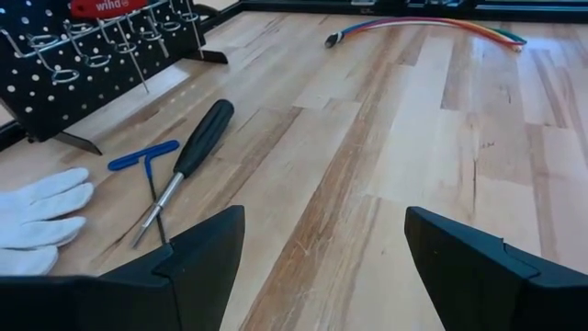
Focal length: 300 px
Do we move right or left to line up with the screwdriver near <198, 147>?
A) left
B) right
A
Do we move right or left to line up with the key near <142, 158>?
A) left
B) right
A
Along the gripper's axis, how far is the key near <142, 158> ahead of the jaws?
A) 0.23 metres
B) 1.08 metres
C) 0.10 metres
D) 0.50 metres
A
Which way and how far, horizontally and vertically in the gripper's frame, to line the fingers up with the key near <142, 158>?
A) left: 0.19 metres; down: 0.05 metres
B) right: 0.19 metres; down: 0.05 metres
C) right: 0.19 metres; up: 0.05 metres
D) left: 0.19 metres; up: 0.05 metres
A
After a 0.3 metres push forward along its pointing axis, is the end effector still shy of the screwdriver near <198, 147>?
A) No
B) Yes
A
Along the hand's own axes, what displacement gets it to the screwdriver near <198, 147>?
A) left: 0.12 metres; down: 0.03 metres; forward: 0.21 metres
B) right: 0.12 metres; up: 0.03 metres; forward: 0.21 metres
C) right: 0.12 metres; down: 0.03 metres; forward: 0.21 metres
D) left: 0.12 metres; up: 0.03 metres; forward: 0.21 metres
A
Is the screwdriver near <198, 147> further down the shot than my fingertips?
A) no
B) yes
A
